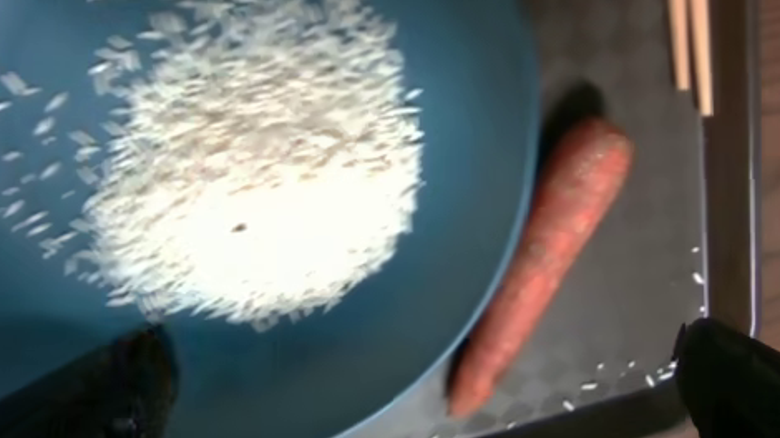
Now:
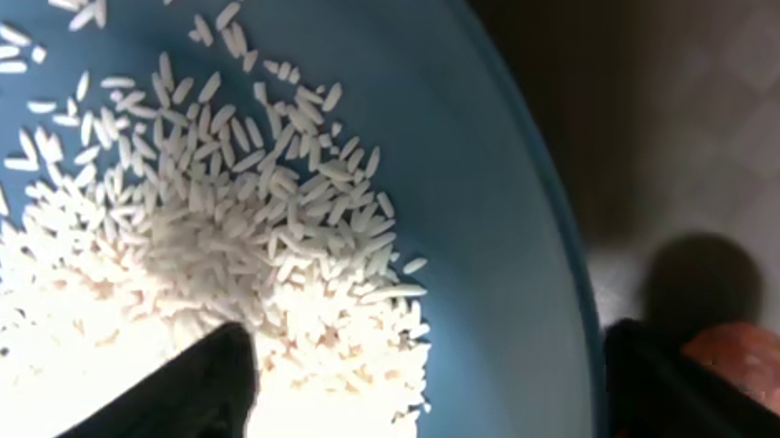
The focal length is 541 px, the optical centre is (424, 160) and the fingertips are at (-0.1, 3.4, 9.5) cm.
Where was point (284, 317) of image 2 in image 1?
[337, 126]
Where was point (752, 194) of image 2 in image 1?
[594, 51]
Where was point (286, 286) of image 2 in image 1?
[336, 107]
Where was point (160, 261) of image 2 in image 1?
[254, 95]
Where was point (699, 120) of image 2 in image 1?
[566, 9]
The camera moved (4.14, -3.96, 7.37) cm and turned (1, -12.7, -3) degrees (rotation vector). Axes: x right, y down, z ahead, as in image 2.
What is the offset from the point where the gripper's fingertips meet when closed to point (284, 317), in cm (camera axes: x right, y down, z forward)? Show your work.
Match in image 1: (337, 126)
Lens distortion: small
Without the rotation = (337, 126) rotated by (-1, 12.7, 3) degrees = (459, 134)
Shift in y = 134 − 317 = -183 px
Pixels from centre = 134 − 160 = -26 px
Depth = (focal length × move down − pixels from centre × move ahead) / shift = (541 × (-3.96) − (-26) × 7.37) / (-183) = (-2142.36 − (-191.62)) / (-183) = -1950.74 / (-183) = 10.7 cm
Right of the camera = (x − centre x) × depth / focal length = (284 − 424) × 10.7 / 541 = -2.8 cm
Down from the camera = (y − centre y) × depth / focal length = (317 − 160) × 10.7 / 541 = 3.1 cm
From the fingertips = (right, down, depth) − fingertips = (-2.8, 3.1, 10.7) − (-0.1, 3.4, 9.5) = (-2.7, -0.3, 1.2) cm
Between the fingers? maybe
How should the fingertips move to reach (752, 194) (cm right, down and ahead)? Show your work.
Match in image 1: (594, 51)
Lens distortion: small
Without the rotation = (594, 51) rotated by (-1, 12.7, 3) degrees = (743, 63)
Shift in y = 63 − 194 = -131 px
Pixels from centre = 63 − 160 = -97 px
Depth = (focal length × move down − pixels from centre × move ahead) / shift = (541 × (-3.96) − (-97) × 7.37) / (-131) = (-2142.36 − (-714.89)) / (-131) = -1427.47 / (-131) = 10.9 cm
Right of the camera = (x − centre x) × depth / focal length = (752 − 424) × 10.9 / 541 = 6.6 cm
Down from the camera = (y − centre y) × depth / focal length = (194 − 160) × 10.9 / 541 = 0.7 cm
From the fingertips = (right, down, depth) − fingertips = (6.6, 0.7, 10.9) − (-0.1, 3.4, 9.5) = (6.7, -2.7, 1.4) cm
Between the fingers? no
